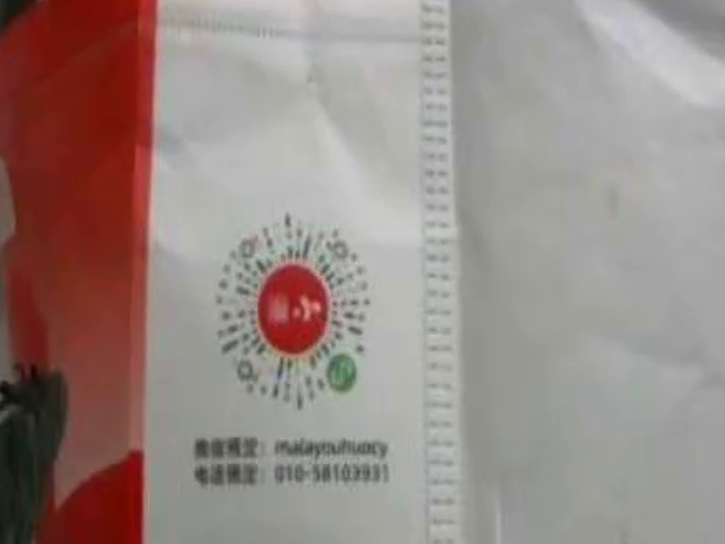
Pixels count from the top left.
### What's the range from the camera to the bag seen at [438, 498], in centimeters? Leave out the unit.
23.6

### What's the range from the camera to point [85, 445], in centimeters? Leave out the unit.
25.2

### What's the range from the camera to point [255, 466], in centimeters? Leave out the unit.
23.6

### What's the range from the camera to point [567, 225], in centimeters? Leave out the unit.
25.3

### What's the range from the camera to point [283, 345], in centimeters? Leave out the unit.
24.4

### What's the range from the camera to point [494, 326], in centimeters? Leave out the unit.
24.9

